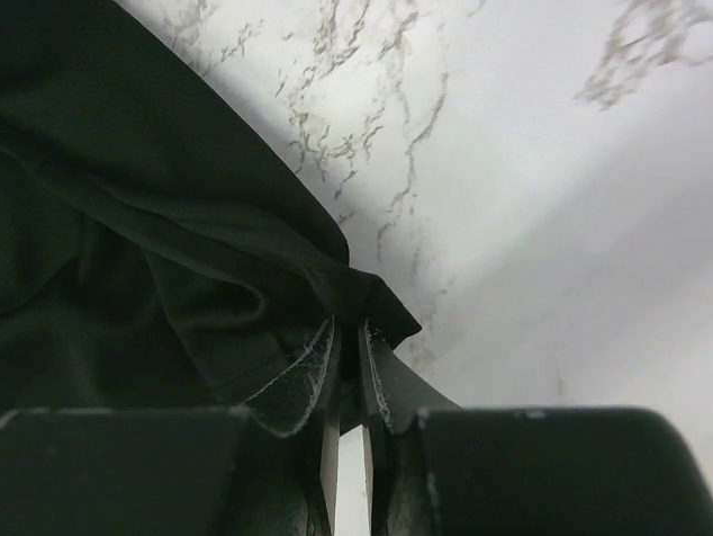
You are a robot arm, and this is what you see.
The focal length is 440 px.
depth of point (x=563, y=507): 1.2 inches
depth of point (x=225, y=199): 6.4 inches
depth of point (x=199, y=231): 6.3 inches
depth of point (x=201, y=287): 6.6 inches
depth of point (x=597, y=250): 6.2 inches
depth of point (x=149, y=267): 6.6 inches
